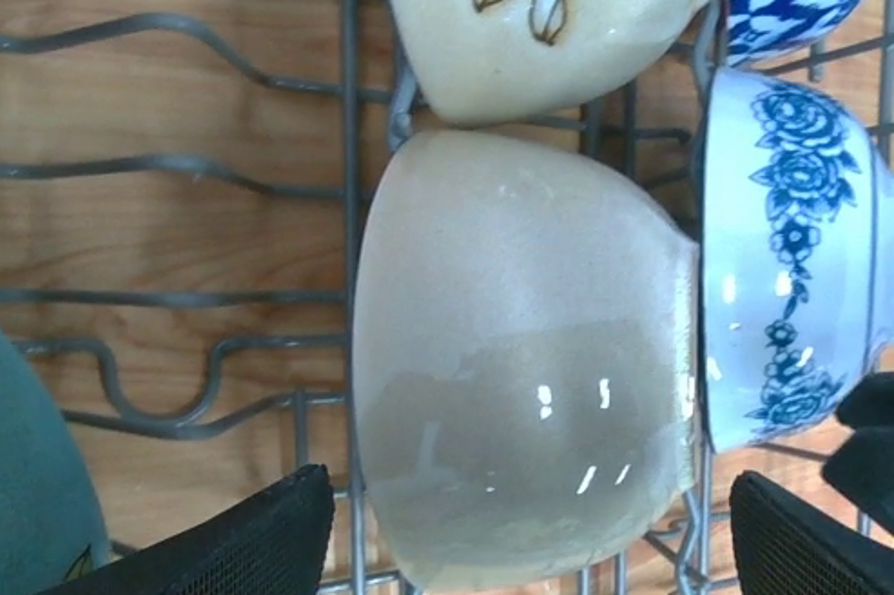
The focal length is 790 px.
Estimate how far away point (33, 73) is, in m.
0.184
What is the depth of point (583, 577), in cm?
28.7
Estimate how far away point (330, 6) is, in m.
0.219
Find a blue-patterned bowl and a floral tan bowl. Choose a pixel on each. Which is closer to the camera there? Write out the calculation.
Blue-patterned bowl: at (813, 213), depth ≈ 19.2 cm
Floral tan bowl: at (535, 20), depth ≈ 15.4 cm
Comparison: 15.4 < 19.2
Closer: floral tan bowl
